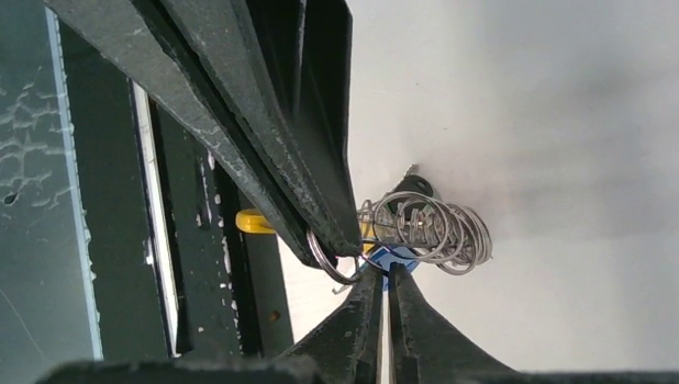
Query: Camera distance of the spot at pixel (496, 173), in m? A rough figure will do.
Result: 0.31m.
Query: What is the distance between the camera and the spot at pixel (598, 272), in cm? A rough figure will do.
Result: 29cm.
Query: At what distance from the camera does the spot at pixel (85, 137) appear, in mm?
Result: 403mm.
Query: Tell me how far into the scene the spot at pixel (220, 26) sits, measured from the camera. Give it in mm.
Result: 101mm.
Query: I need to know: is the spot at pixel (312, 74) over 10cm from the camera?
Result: Yes.
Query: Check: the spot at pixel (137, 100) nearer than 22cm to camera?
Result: No.
